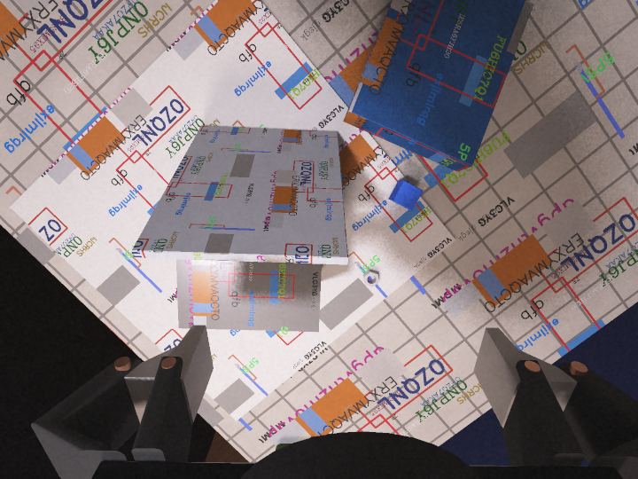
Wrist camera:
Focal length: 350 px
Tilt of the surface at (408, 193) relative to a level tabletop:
0°
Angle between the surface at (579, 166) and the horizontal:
0°
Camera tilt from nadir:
11°
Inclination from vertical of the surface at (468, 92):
78°
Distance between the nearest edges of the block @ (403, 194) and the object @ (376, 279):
0.064 metres
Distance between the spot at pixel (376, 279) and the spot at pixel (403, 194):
0.081 metres
